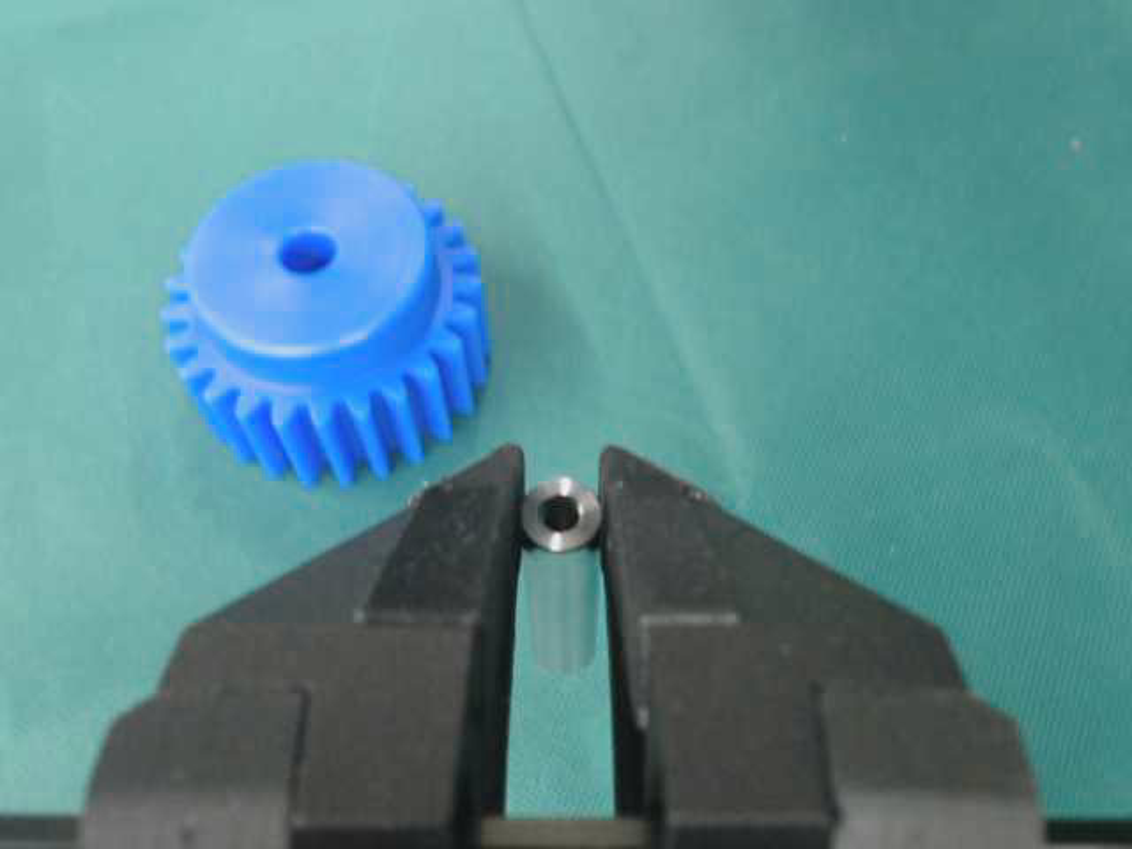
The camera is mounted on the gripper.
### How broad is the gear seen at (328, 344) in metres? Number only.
0.08

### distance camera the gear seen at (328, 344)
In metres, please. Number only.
0.26

